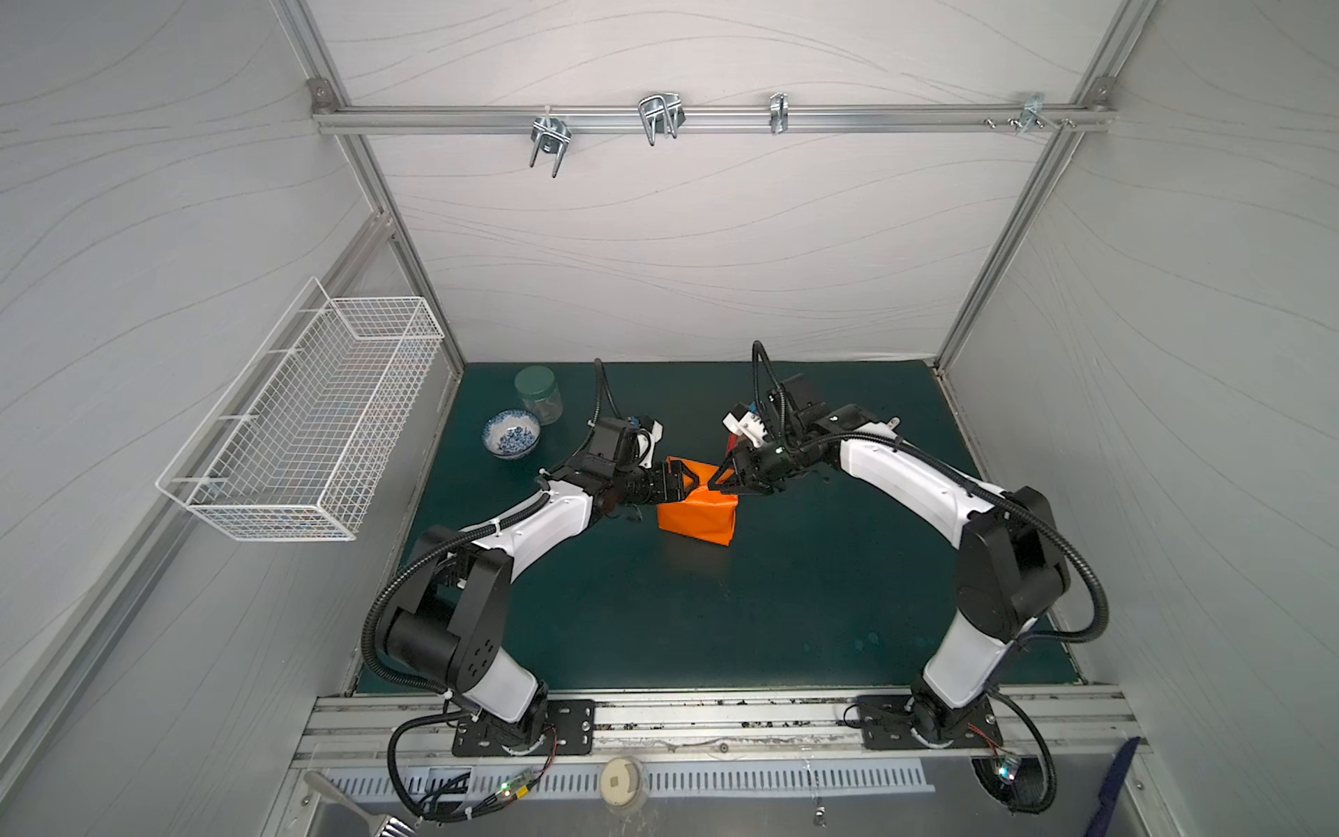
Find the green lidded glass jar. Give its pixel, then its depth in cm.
(537, 386), 105.6 cm
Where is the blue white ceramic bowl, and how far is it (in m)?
(511, 434), 1.095 m
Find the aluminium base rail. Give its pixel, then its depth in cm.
(333, 726), 76.4 cm
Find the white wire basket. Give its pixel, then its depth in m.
(284, 450), 0.682 m
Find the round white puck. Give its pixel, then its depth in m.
(620, 777), 0.620 m
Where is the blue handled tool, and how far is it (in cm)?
(1107, 795), 70.3 cm
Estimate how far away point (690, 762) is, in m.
0.729
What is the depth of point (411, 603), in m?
0.460
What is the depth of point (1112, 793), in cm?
70.6
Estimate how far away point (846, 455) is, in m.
0.624
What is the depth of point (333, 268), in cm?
82.9
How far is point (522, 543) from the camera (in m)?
0.515
